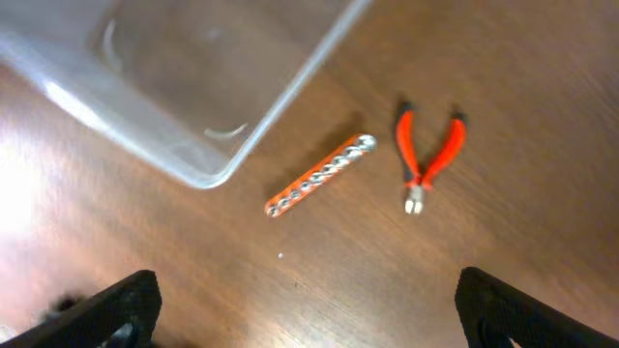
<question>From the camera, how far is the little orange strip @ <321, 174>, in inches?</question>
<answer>11.7 inches</answer>
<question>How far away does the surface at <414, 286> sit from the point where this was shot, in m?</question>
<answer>0.339 metres</answer>
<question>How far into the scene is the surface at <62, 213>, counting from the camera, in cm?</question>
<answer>29.1 centimetres</answer>
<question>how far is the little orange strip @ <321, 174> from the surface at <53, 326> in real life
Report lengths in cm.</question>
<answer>24.6 centimetres</answer>
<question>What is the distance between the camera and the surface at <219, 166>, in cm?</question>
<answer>30.0 centimetres</answer>
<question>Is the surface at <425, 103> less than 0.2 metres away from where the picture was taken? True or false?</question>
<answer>false</answer>
